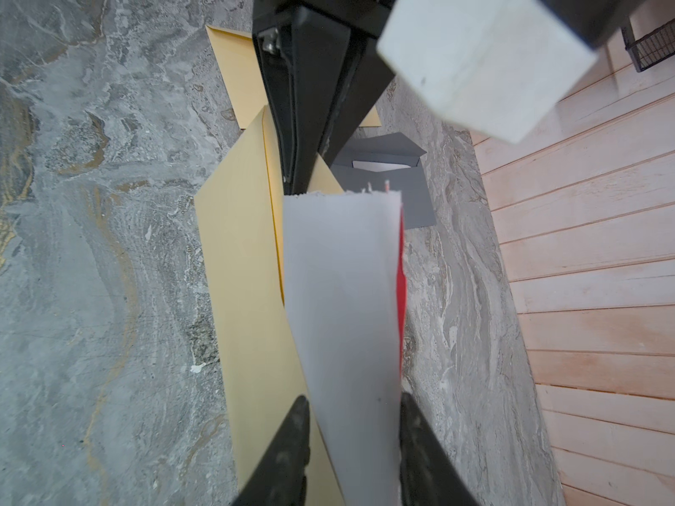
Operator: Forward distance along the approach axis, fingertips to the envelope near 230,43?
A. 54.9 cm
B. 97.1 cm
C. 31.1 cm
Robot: C
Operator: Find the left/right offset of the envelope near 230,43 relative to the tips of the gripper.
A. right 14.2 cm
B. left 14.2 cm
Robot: B
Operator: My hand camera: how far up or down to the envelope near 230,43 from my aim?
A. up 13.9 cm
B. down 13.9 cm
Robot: A
